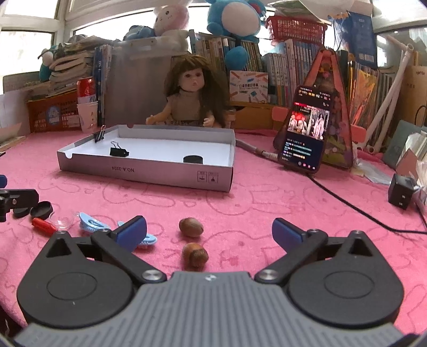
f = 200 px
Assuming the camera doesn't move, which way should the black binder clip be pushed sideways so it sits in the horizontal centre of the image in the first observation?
Right
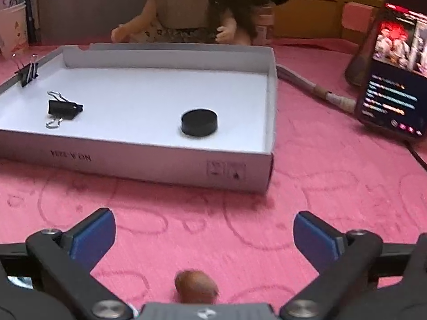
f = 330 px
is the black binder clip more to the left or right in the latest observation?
Left
